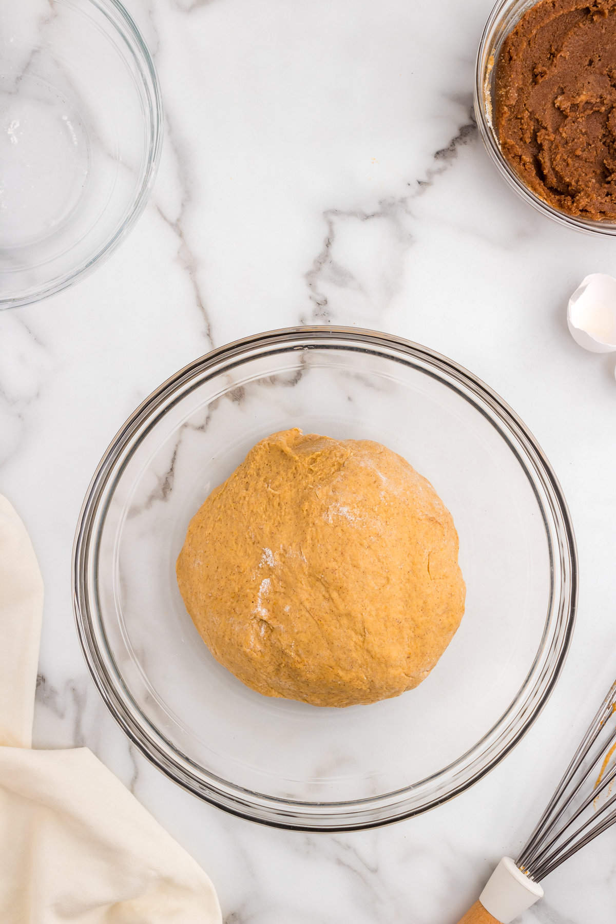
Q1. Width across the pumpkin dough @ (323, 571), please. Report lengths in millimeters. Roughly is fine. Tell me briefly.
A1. I'd say 138 mm.

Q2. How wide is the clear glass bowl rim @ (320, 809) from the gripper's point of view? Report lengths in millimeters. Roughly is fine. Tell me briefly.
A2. The clear glass bowl rim @ (320, 809): about 272 mm.

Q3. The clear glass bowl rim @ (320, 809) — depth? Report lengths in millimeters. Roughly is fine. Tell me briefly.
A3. It's roughly 442 mm from the lens.

